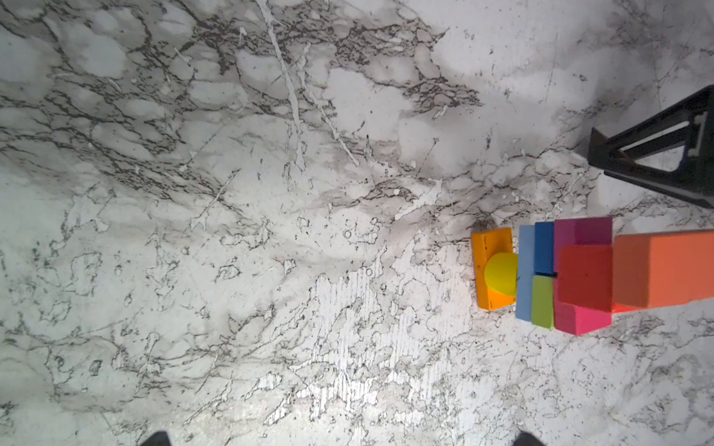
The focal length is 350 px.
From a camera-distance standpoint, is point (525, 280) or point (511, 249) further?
point (511, 249)

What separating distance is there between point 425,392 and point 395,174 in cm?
16.1

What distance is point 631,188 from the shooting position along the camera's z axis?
351 mm

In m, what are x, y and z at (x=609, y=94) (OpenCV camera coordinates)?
(0.228, -0.107, 0.338)

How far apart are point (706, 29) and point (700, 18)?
0.012m

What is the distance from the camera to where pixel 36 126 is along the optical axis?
0.180 meters

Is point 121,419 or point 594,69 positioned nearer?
point 121,419

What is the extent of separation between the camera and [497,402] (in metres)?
0.294

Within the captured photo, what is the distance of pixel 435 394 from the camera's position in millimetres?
271

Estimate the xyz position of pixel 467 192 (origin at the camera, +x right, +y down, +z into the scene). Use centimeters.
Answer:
(8.7, -2.1, 28.2)

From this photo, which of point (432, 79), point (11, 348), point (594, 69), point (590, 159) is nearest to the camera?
point (11, 348)

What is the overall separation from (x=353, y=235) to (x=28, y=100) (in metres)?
0.196

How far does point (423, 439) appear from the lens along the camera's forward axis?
0.877 ft

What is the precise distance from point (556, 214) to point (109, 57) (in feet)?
1.136

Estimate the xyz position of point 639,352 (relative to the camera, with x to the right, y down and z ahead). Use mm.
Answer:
(291, 126, 361)

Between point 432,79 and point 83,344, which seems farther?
point 432,79

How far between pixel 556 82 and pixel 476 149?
0.325 feet

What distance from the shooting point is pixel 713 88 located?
24.0 cm

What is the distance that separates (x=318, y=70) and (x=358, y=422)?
9.25 inches

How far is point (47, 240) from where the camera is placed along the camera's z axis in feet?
0.592

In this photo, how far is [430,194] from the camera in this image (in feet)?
0.883

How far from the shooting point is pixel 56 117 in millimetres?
184

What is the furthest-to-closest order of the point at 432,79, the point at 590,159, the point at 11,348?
the point at 590,159
the point at 432,79
the point at 11,348
